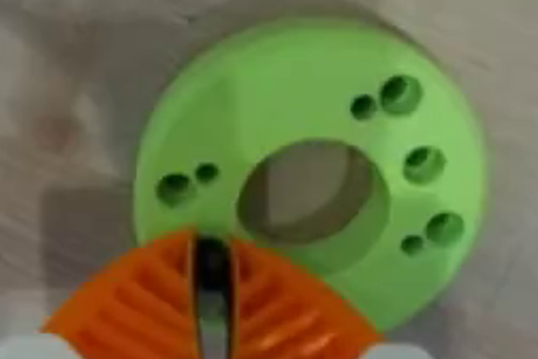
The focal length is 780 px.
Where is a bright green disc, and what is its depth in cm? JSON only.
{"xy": [312, 77], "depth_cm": 18.4}
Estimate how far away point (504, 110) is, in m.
0.21
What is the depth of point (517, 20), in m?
0.20
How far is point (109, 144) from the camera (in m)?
0.21
